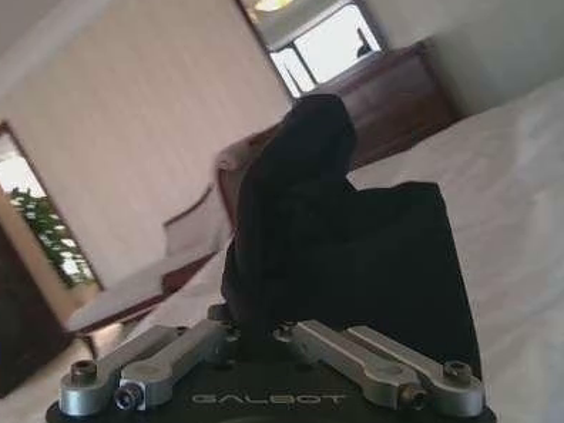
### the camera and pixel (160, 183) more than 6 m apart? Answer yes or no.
No.

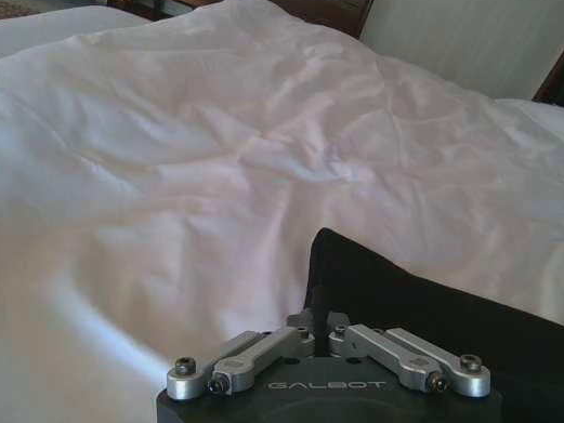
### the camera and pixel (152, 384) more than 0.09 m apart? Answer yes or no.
Yes.

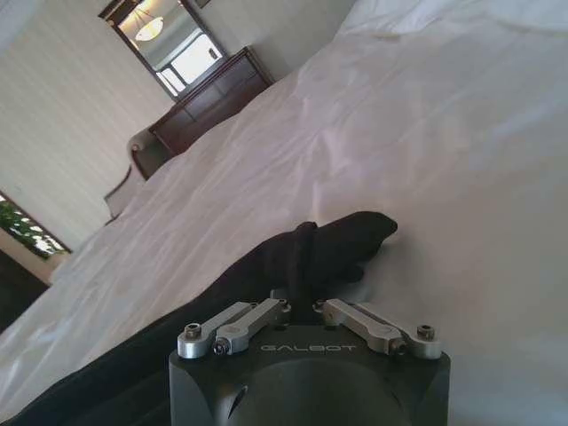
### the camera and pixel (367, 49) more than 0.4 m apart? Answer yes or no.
Yes.

